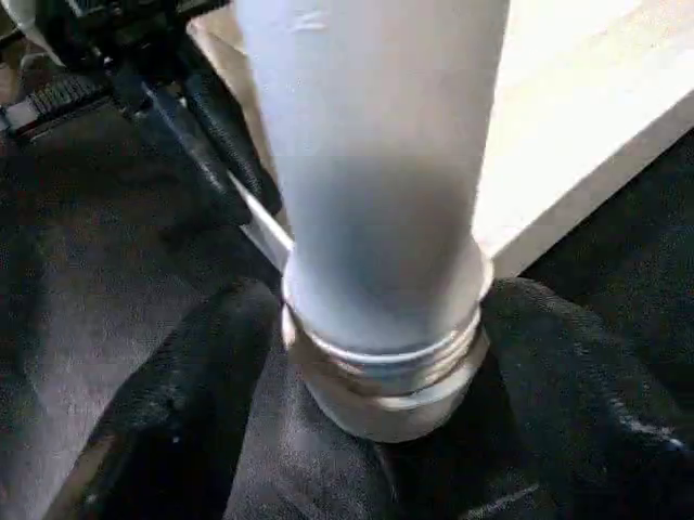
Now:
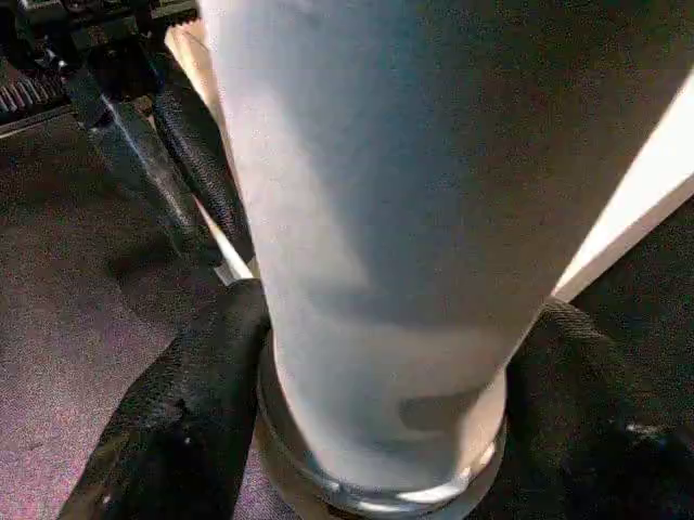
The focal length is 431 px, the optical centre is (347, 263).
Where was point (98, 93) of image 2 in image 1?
[139, 82]
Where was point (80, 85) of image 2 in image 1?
[123, 76]
